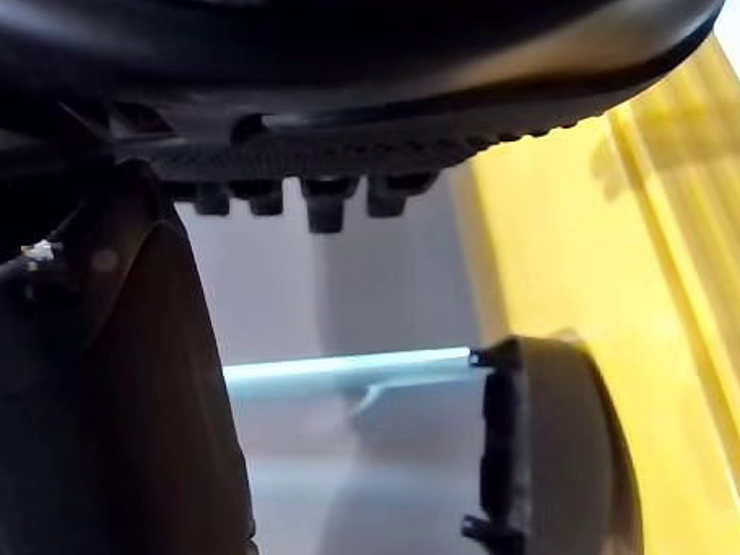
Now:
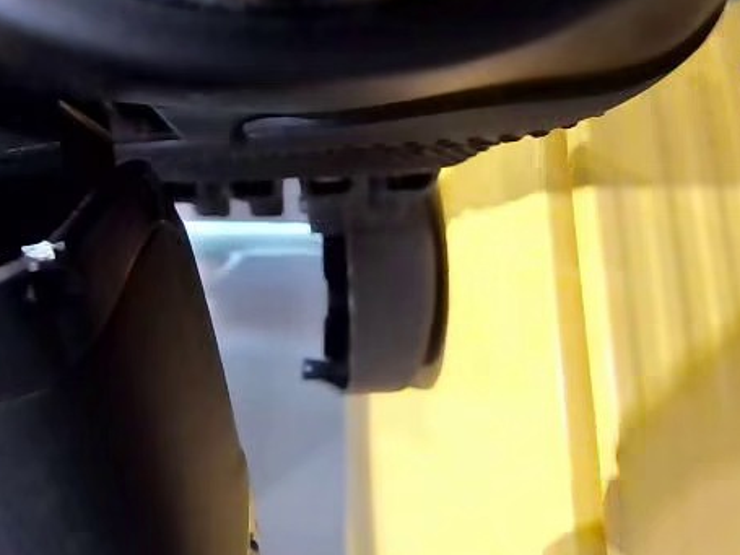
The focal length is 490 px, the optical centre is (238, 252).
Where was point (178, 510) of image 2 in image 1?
on the gripper
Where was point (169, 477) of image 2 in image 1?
on the gripper
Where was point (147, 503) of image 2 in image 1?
on the gripper
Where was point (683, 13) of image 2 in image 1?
on the gripper
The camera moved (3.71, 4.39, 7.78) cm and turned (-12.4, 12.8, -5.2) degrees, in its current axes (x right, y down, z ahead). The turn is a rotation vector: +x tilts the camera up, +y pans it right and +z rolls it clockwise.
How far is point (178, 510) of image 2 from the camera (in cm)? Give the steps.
Match in image 1: it moves with the camera, so can't triangulate
Depth by eye ≈ 6.5 cm
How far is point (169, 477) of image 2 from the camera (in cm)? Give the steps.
Match in image 1: it moves with the camera, so can't triangulate
Depth by eye ≈ 6.5 cm
